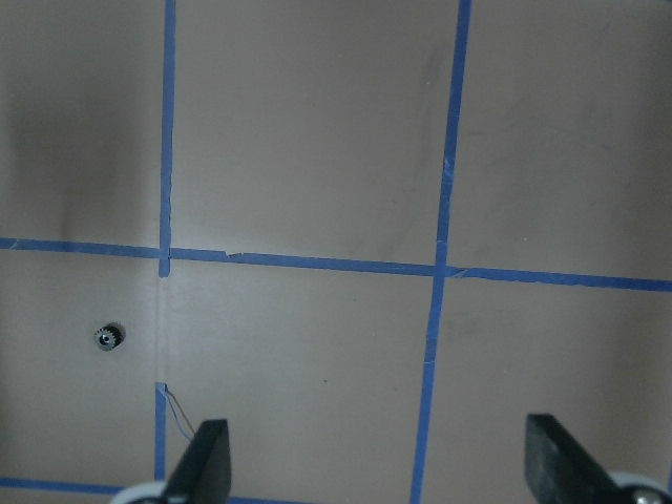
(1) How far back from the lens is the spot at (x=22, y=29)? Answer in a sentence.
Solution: By my estimate, the spot at (x=22, y=29) is 41.3 cm from the camera.
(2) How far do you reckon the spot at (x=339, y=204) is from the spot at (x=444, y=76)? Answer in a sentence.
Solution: The actual distance between the spot at (x=339, y=204) and the spot at (x=444, y=76) is close to 13.8 cm.
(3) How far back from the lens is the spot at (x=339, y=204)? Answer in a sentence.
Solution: From the lens, the spot at (x=339, y=204) is about 42.6 cm away.
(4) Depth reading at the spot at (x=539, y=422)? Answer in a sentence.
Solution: The spot at (x=539, y=422) is at a depth of 13.8 cm.
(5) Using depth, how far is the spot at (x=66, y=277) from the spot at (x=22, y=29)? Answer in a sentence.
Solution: From the spot at (x=66, y=277) to the spot at (x=22, y=29) it is 21.7 cm.
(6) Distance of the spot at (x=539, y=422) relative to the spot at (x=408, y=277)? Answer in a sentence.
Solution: Taking depth into account, the spot at (x=408, y=277) and the spot at (x=539, y=422) are 29.7 cm apart.
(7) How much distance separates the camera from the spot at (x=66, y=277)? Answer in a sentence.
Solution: The depth at the spot at (x=66, y=277) is 44.5 cm.
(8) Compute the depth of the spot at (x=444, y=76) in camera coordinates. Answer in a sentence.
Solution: The spot at (x=444, y=76) has a depth from the camera of 40.7 cm.
